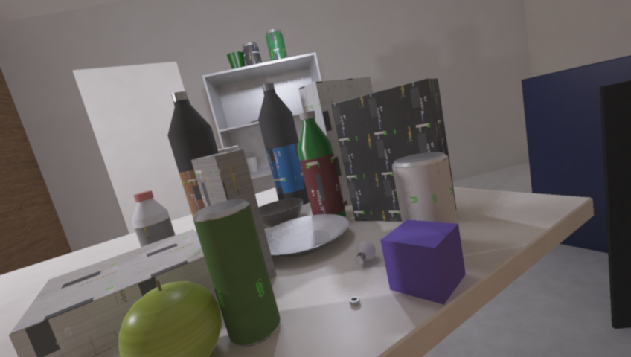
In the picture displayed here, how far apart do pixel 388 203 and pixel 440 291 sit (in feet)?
0.781

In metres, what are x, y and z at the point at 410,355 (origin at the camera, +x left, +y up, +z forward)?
(-0.081, -0.151, 0.255)

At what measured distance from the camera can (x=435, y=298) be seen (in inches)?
11.22

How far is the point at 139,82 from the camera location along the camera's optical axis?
1493 mm

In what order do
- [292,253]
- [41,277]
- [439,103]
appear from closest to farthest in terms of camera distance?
1. [292,253]
2. [439,103]
3. [41,277]

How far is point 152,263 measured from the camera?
0.395m

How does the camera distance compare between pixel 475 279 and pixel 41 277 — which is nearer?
pixel 475 279

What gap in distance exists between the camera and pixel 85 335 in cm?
31.8

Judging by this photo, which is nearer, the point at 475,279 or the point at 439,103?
the point at 475,279

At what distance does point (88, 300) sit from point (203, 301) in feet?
0.525

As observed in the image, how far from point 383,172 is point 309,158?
5.59 inches

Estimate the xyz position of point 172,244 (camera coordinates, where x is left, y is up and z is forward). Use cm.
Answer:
(22.1, -10.2, 46.2)

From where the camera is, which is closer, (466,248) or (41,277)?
(466,248)

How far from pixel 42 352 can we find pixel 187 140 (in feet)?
1.246

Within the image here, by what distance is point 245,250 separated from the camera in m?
0.270

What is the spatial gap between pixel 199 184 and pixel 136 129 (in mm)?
1317

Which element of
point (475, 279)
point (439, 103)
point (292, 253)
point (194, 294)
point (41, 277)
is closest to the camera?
point (194, 294)

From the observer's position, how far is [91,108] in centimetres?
140.2

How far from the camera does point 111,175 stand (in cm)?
145.3

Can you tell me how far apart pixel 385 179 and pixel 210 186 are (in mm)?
276

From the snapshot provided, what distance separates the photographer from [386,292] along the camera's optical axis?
319 mm

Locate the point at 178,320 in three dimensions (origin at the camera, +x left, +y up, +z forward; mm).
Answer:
(111, -115, 242)

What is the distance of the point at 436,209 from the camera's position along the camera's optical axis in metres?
0.349
